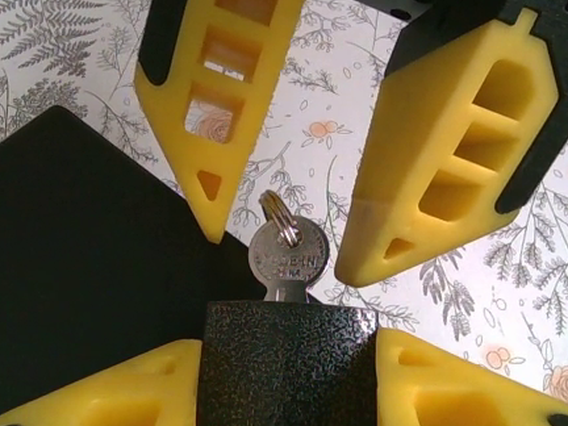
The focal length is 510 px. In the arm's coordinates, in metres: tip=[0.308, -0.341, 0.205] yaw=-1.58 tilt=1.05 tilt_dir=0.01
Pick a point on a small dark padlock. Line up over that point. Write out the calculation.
Small dark padlock: pixel (289, 399)
Where the gripper would land: (283, 363)
Error right in the picture ≈ 0.001 m
Error up in the picture ≈ -0.007 m
Picture right, in the arm's axes = (cos(yaw), sin(yaw)) = (cos(-1.58), sin(-1.58)) = (-0.009, -1.000)
Picture up, in the arm's axes = (-sin(yaw), cos(yaw)) = (1.000, -0.009)
Move = error right * picture right + error up * picture up = 0.001 * (-0.009, -1.000) + (-0.007) * (1.000, -0.009) = (-0.007, -0.001) m
New position = tip + move = (0.308, -0.341) + (-0.007, -0.001) = (0.301, -0.342) m
Distance to move = sqrt((-0.007)^2 + (-0.001)^2) = 0.007 m
Lined up already (within 0.02 m)? 0.007 < 0.02, so yes
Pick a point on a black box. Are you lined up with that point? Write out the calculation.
Black box: pixel (21, 268)
Where the gripper would land: (283, 363)
Error right in the picture ≈ -0.057 m
Error up in the picture ≈ 0.022 m
Picture right, in the arm's axes = (cos(yaw), sin(yaw)) = (cos(-1.58), sin(-1.58)) = (-0.009, -1.000)
Picture up, in the arm's axes = (-sin(yaw), cos(yaw)) = (1.000, -0.009)
Move = error right * picture right + error up * picture up = -0.057 * (-0.009, -1.000) + 0.022 * (1.000, -0.009) = (0.023, 0.057) m
New position = tip + move = (0.308, -0.341) + (0.023, 0.057) = (0.331, -0.284) m
Distance to move = sqrt(0.023^2 + 0.057^2) = 0.061 m
Lined up (within 0.02 m)? 0.061 >= 0.02, so no
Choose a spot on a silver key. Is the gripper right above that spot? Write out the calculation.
Silver key: pixel (285, 255)
Where the gripper would land: (283, 363)
Error right in the picture ≈ 0.001 m
Error up in the picture ≈ 0.020 m
Picture right, in the arm's axes = (cos(yaw), sin(yaw)) = (cos(-1.58), sin(-1.58)) = (-0.009, -1.000)
Picture up, in the arm's axes = (-sin(yaw), cos(yaw)) = (1.000, -0.009)
Move = error right * picture right + error up * picture up = 0.001 * (-0.009, -1.000) + 0.020 * (1.000, -0.009) = (0.020, -0.001) m
New position = tip + move = (0.308, -0.341) + (0.020, -0.001) = (0.328, -0.342) m
Distance to move = sqrt(0.020^2 + (-0.001)^2) = 0.02002 m
Lined up (within 0.02 m)? 0.02002 >= 0.02, so no
